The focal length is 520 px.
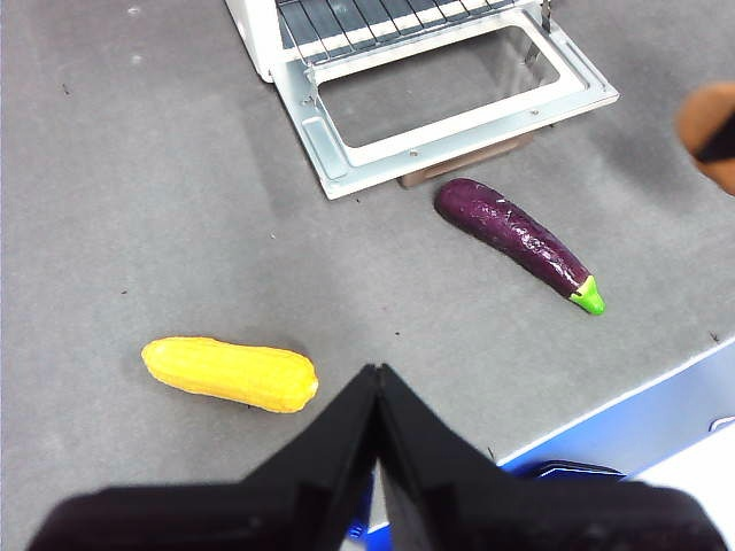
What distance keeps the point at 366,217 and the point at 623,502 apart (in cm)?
43.6

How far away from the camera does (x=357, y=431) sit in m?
0.095

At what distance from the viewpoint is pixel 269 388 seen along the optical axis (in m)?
0.372

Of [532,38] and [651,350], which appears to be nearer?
[651,350]

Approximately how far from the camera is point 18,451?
39.3 cm

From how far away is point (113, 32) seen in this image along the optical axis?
1.871 ft

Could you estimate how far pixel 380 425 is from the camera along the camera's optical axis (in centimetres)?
11.0

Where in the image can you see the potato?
[710,121]

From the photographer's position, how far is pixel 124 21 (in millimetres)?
578

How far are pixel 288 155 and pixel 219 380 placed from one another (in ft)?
0.777

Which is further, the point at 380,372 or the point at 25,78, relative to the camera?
the point at 25,78

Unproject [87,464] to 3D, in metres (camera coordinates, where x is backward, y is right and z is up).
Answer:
(-0.390, -0.215, -0.140)

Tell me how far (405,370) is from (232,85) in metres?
0.347

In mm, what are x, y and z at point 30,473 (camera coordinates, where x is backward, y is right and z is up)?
(-387, -256, -146)

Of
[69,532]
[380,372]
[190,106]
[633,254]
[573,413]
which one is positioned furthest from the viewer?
[190,106]

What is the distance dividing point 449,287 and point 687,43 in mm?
409

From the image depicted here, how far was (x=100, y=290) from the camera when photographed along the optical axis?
0.447 meters

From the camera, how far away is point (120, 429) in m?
0.400

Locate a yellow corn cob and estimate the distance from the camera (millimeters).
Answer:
(230,373), 374 millimeters
